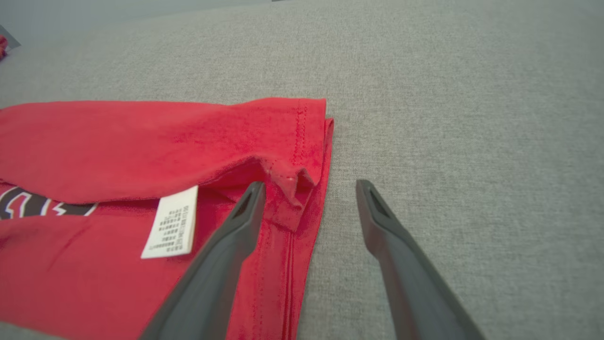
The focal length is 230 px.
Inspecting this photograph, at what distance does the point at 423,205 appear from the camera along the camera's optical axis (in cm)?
12.5

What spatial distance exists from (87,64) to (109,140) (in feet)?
0.609

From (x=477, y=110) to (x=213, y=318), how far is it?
189mm

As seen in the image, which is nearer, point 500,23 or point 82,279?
point 82,279

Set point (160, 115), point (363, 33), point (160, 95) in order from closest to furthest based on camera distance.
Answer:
1. point (160, 115)
2. point (160, 95)
3. point (363, 33)

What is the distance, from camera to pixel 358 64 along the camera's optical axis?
19.5 cm

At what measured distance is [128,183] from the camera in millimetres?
147

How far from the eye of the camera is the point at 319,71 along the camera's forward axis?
0.196 meters

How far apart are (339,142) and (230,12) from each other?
276 millimetres

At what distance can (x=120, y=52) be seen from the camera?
0.890 ft

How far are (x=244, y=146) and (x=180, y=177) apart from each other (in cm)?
4.4

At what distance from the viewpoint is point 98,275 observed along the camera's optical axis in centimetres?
12.0

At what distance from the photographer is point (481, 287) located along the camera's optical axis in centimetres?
10.4

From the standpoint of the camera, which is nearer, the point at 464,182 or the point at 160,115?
the point at 464,182

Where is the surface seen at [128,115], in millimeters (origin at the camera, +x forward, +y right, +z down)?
(176, -133, -41)

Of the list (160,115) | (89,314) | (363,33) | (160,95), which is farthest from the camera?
(363,33)

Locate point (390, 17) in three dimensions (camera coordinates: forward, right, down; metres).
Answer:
(0.243, 0.095, -0.160)

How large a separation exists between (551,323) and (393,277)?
0.296ft

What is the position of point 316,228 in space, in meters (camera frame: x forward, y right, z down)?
(0.124, 0.008, 0.032)

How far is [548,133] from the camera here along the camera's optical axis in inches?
5.51

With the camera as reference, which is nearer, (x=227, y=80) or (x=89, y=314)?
(x=89, y=314)

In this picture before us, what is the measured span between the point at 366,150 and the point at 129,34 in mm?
363

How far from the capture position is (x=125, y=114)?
17.7 cm
